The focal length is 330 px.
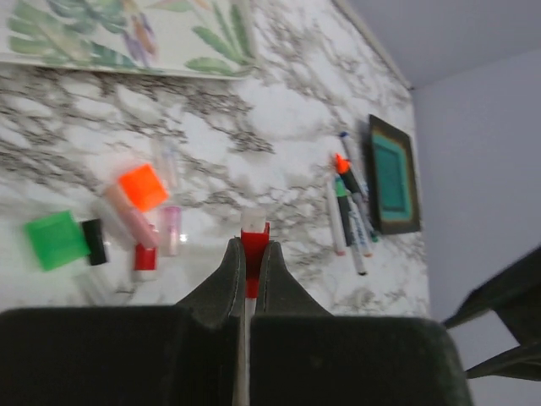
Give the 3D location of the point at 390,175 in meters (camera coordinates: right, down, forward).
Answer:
(0.228, -0.061, 0.636)

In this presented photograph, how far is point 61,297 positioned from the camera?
204 mm

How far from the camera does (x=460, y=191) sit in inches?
31.50

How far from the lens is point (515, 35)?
0.708 m

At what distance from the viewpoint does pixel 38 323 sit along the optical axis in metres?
0.033

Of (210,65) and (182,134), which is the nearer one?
(182,134)

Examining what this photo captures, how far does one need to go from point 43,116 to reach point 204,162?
12.8 cm

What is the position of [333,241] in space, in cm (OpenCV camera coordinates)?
(8.5, 4.8, 46.2)

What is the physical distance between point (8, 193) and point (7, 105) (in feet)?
0.174

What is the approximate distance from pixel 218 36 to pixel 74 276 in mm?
260

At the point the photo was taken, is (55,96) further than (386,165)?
No

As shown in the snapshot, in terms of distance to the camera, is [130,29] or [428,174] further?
[428,174]

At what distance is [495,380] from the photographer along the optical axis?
69.7 centimetres

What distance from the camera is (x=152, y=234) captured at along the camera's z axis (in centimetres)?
23.2

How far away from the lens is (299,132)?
43.3 cm

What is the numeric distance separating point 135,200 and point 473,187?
79.4cm

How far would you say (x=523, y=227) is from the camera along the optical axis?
27.86 inches

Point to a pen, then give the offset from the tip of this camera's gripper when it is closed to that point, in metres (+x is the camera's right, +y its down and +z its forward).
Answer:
(254, 231), offset (-0.001, -0.009, -0.013)
